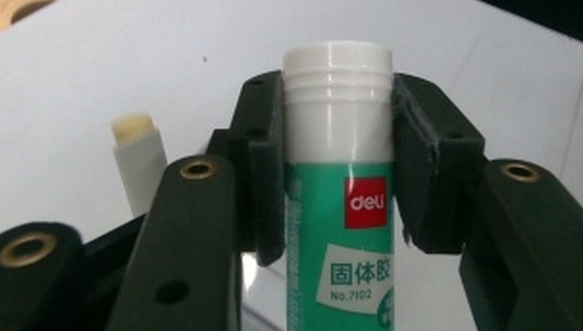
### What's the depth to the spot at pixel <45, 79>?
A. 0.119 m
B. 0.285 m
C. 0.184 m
B.

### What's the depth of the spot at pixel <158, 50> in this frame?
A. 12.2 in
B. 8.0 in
A.

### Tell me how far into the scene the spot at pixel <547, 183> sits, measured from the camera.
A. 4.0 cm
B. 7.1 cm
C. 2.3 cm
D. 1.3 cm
B.

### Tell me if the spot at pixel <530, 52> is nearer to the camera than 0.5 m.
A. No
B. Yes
B.

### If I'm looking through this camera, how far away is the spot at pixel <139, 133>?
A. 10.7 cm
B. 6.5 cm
A.

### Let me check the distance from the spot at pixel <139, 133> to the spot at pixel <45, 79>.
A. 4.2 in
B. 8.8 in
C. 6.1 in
B.

